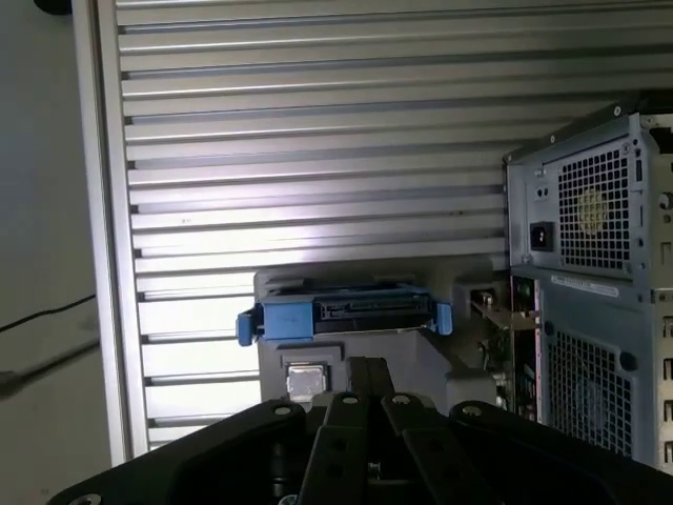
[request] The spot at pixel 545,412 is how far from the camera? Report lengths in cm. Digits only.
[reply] 32.3
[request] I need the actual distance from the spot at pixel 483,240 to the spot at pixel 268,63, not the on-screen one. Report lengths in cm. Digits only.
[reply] 25.0
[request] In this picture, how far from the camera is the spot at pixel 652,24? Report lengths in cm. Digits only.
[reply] 37.2
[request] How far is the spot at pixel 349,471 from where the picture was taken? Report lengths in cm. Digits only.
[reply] 7.9
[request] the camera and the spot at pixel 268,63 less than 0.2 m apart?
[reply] No.
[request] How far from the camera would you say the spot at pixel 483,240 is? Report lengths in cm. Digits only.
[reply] 38.0
